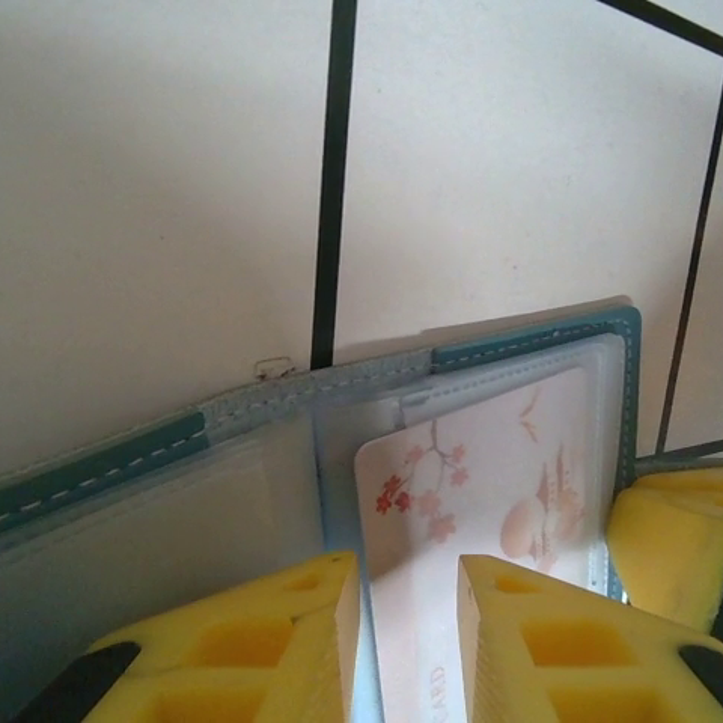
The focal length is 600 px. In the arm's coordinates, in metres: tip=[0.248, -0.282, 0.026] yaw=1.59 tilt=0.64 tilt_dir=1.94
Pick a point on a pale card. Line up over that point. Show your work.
Pale card: at (485, 491)
Spot straight below the gripper: (384, 561)
Error right in the image ≈ 0.023 m
Error up in the image ≈ 0.007 m
Image right, in the arm's axes = (cos(yaw), sin(yaw)) = (cos(1.59), sin(1.59)) = (-0.019, 1.000)
Image up, in the arm's axes = (-sin(yaw), cos(yaw)) = (-1.000, -0.019)
Move = error right × image right + error up × image up = 0.023 × (-0.019, 1.000) + 0.007 × (-1.000, -0.019) = (-0.007, 0.023) m
New position = tip + move = (0.248, -0.282) + (-0.007, 0.023) = (0.241, -0.259) m
Distance to move = √((-0.007)² + 0.023²) = 0.024 m
Lined up before moving (within 0.02 m)? 0.024 ≥ 0.02, so no
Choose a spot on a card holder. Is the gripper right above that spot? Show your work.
Card holder: at (523, 350)
Spot straight below the gripper: (384, 561)
Error right in the image ≈ 0.039 m
Error up in the image ≈ 0.030 m
Image right, in the arm's axes = (cos(yaw), sin(yaw)) = (cos(1.59), sin(1.59)) = (-0.019, 1.000)
Image up, in the arm's axes = (-sin(yaw), cos(yaw)) = (-1.000, -0.019)
Move = error right × image right + error up × image up = 0.039 × (-0.019, 1.000) + 0.030 × (-1.000, -0.019) = (-0.031, 0.038) m
New position = tip + move = (0.248, -0.282) + (-0.031, 0.038) = (0.217, -0.244) m
Distance to move = √((-0.031)² + 0.038²) = 0.049 m
Lined up (within 0.02 m)? 0.049 ≥ 0.02, so no
